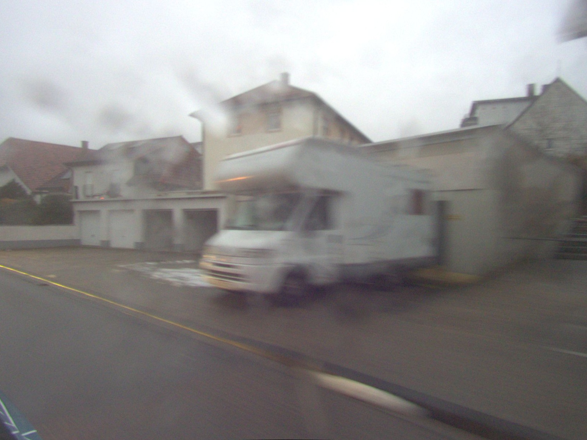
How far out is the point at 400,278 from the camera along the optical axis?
8.49 meters

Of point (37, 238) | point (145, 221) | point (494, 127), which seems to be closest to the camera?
point (494, 127)

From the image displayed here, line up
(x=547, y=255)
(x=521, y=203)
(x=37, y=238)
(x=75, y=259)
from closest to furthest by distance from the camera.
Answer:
(x=521, y=203) → (x=547, y=255) → (x=75, y=259) → (x=37, y=238)

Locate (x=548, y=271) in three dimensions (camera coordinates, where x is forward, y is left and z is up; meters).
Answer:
(8.94, -6.18, -1.21)

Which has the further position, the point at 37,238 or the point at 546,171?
the point at 37,238

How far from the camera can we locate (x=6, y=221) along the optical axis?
1991 centimetres

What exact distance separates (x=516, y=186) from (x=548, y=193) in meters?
2.78

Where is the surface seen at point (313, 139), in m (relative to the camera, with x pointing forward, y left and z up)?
(6.27, -0.35, 1.34)

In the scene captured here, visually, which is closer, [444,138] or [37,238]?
[444,138]

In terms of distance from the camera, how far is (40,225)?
68.5 feet

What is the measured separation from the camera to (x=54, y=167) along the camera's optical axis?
135 ft

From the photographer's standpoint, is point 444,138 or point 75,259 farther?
point 75,259

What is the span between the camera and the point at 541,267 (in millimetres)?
9512

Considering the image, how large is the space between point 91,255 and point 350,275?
1610 centimetres

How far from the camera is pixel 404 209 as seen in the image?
8419 mm

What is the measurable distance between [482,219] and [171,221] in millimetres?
16862

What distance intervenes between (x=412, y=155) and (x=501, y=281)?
4.24m

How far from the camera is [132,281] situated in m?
9.39

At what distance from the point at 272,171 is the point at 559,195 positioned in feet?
36.0

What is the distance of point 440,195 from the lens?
1006 cm

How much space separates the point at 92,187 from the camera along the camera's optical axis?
107 ft

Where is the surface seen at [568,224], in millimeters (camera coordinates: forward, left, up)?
(12522, -9339, -167)

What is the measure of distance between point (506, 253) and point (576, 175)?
7287 millimetres
